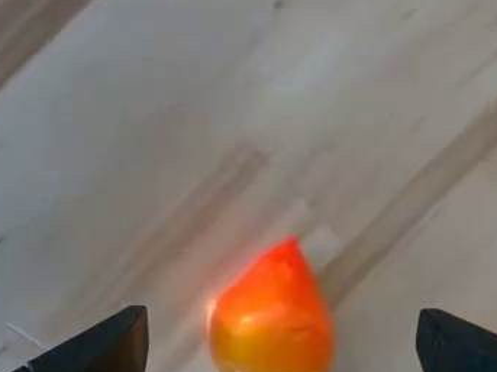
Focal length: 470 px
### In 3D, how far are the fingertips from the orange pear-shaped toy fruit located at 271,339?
0.9 cm

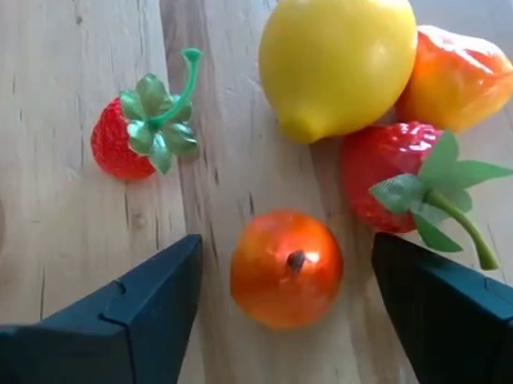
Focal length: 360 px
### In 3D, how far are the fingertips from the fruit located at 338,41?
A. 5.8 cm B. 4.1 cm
A

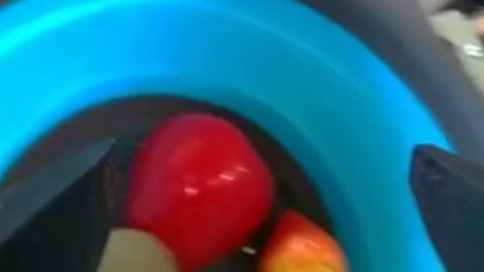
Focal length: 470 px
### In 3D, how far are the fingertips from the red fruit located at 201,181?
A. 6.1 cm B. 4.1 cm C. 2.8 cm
A

